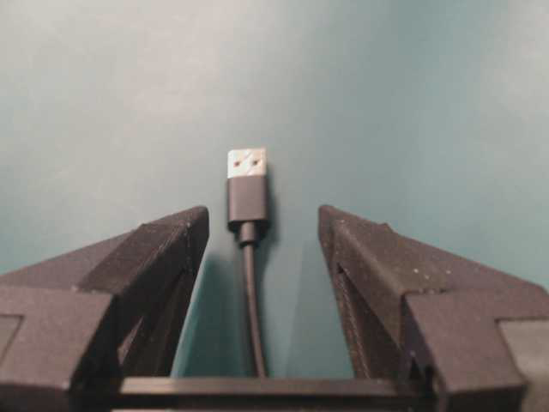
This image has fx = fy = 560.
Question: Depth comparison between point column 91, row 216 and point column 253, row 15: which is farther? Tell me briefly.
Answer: Point column 253, row 15, by depth.

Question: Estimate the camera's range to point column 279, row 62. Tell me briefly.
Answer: I'd estimate 21.3 centimeters.

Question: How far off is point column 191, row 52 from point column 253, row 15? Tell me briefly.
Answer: About 3.2 centimeters, straight-line.

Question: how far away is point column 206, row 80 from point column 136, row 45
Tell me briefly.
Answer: Looks like 4.0 centimeters.

